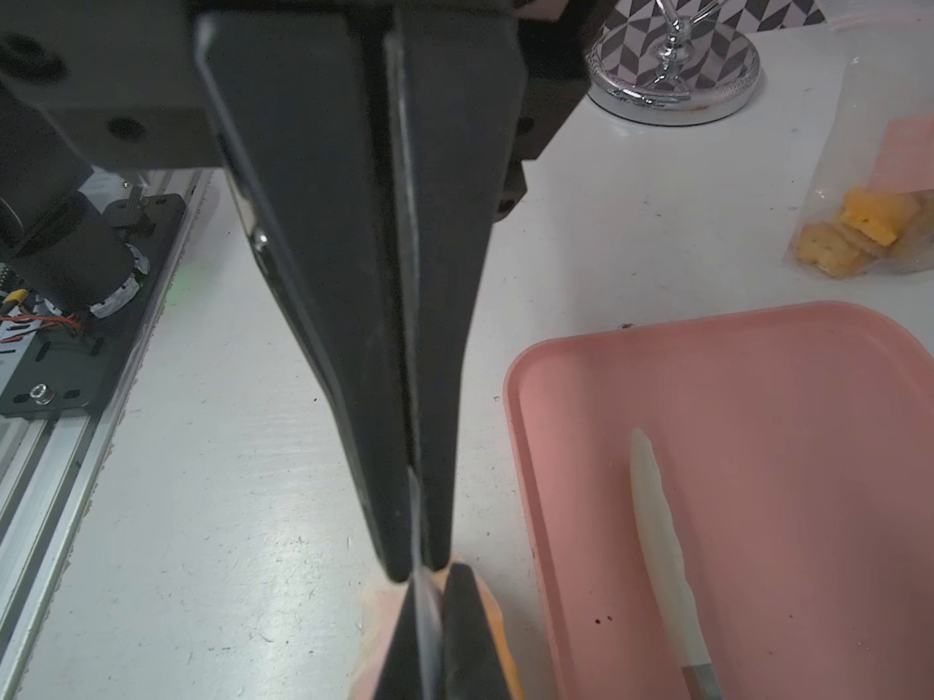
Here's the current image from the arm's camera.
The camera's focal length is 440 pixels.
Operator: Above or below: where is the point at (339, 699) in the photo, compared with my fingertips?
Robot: Below
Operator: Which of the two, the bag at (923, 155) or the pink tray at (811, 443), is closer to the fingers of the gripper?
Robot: The pink tray
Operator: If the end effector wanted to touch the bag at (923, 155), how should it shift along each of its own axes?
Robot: Right by 327 mm / up by 61 mm / forward by 246 mm
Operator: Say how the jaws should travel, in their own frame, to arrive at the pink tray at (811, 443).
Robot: Right by 185 mm / down by 46 mm / forward by 105 mm
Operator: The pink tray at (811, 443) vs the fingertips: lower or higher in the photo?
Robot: Higher
